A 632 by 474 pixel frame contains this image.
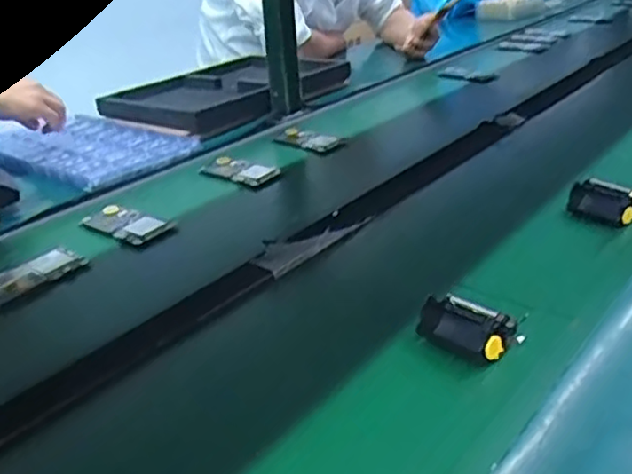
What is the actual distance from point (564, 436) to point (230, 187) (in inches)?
22.83

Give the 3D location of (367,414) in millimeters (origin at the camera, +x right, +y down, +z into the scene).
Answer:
(40, 139, 497)

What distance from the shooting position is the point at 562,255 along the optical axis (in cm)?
70.7

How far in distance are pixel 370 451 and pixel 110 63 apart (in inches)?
71.50

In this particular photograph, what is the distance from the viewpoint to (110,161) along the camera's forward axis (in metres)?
0.967

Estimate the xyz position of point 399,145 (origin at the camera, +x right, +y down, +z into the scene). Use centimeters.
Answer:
(20.5, -22.5, 156.1)

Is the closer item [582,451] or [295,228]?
[582,451]

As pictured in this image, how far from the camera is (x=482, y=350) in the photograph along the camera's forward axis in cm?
51.3

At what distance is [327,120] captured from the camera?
61.18 inches

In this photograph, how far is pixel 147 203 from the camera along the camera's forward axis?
2.899 ft

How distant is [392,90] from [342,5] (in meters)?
0.333

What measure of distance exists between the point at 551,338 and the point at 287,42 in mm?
756

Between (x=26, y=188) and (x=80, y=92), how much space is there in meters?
1.143

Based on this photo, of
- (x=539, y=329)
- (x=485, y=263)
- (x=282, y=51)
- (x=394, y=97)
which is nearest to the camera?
(x=539, y=329)

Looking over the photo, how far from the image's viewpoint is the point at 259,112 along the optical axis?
1.161 meters

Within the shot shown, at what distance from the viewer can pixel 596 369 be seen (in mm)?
502

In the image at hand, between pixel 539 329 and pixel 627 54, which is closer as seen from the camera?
pixel 539 329

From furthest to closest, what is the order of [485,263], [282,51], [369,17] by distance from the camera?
[369,17]
[282,51]
[485,263]

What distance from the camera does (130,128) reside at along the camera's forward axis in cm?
115.3

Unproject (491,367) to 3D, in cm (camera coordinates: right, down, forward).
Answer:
(14.5, 10.8, 53.0)

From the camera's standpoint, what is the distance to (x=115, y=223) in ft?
2.616

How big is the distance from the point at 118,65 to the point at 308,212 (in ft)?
3.375

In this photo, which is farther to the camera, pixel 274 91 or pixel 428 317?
pixel 274 91
